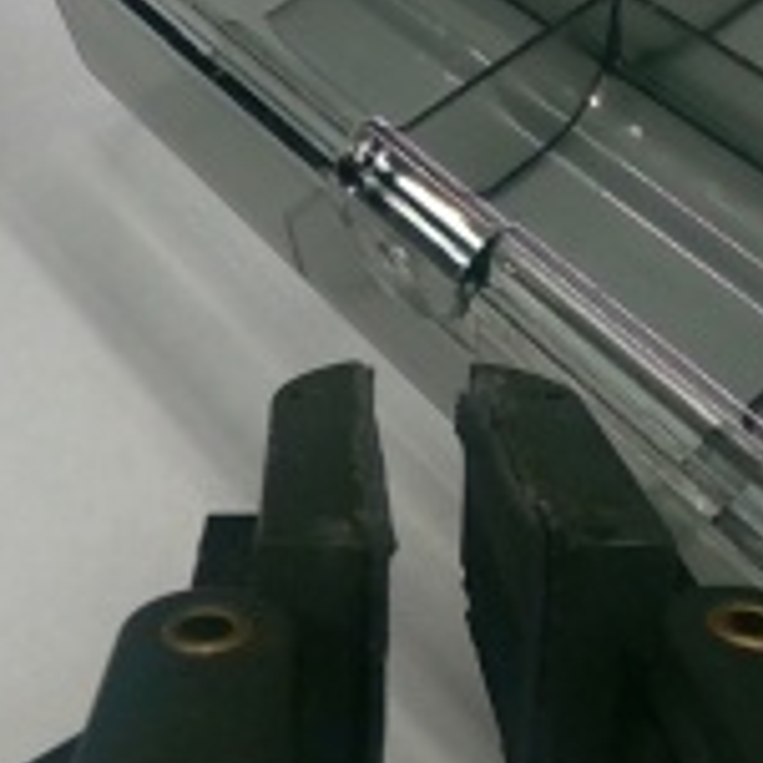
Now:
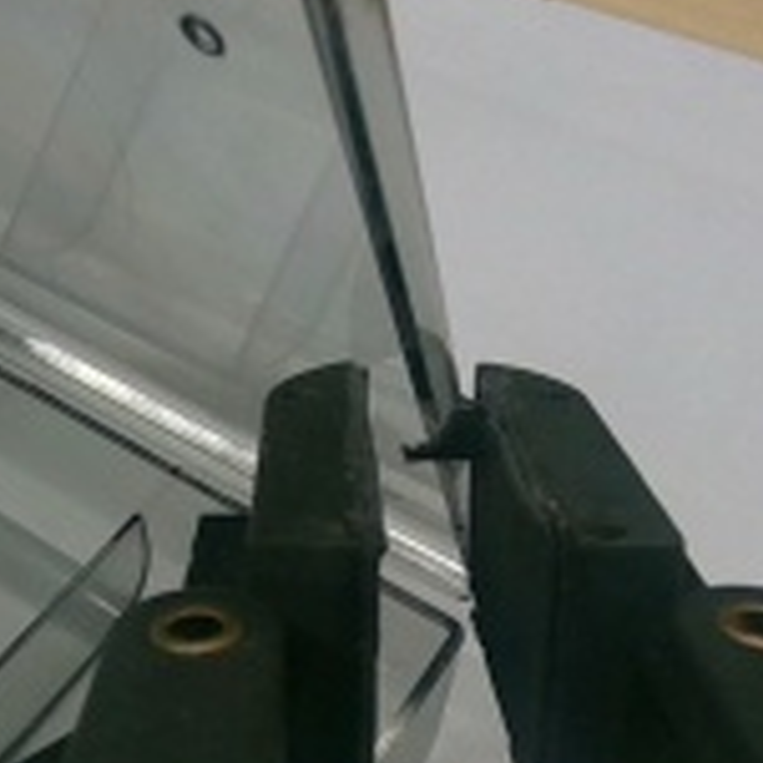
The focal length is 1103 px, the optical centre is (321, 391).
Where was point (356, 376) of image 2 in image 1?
moved
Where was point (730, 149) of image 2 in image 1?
out of view
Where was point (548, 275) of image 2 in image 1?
out of view
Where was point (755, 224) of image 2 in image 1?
out of view
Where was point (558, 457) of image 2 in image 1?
on the gripper
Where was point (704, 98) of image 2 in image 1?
out of view
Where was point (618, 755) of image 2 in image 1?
on the gripper
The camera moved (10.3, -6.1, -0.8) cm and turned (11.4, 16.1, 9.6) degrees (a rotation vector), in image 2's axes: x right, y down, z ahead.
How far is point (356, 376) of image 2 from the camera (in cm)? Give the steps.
Same point in image 1: it moved, so can't triangulate
Estimated depth ≈ 10.6 cm
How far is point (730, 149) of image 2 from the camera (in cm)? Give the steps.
Same point in image 1: out of view, so can't triangulate
Estimated depth ≈ 29.8 cm
